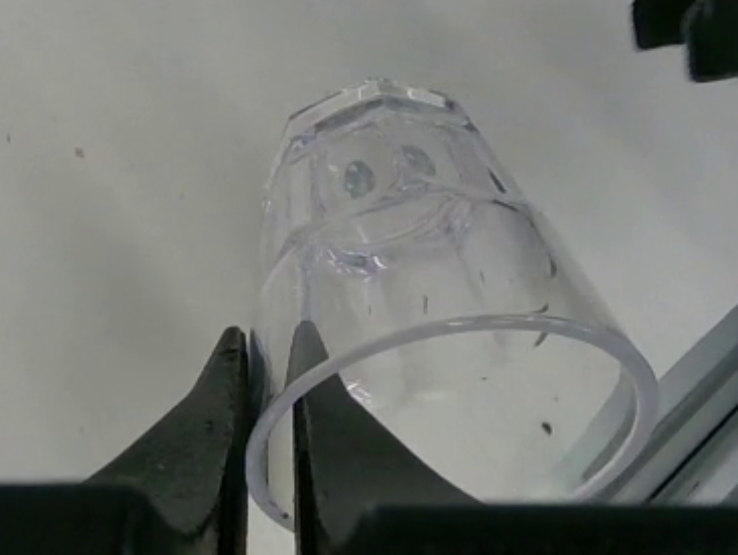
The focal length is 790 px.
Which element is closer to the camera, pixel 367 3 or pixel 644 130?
pixel 367 3

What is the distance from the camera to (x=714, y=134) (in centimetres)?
39.9

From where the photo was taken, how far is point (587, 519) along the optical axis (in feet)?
0.12

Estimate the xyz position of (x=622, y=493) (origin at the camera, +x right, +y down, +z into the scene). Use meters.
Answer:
(0.099, 0.085, 0.329)

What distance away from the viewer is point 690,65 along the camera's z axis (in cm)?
14.5

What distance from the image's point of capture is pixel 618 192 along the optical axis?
1.209 feet

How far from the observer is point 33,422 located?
25.6 centimetres

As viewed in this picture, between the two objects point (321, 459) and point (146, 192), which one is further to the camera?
point (146, 192)

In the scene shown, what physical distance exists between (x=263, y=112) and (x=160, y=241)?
0.07m

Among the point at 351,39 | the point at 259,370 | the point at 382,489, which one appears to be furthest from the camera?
the point at 351,39

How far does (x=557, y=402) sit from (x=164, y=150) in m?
0.18

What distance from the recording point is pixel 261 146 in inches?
12.38

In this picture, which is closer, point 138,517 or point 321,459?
point 138,517

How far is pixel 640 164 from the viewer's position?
0.38 metres

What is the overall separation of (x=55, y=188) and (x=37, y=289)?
3.9 centimetres

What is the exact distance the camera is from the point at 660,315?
35.6 centimetres

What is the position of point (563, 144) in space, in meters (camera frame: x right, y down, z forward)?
(0.087, -0.060, 0.366)

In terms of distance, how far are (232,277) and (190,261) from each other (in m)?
0.02

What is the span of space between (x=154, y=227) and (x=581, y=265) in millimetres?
178

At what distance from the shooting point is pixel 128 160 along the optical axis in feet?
0.96

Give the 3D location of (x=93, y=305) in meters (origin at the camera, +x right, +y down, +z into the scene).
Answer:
(-0.098, 0.010, 0.274)

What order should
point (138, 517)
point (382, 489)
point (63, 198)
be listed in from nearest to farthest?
point (138, 517) < point (382, 489) < point (63, 198)

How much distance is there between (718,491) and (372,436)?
0.959 ft
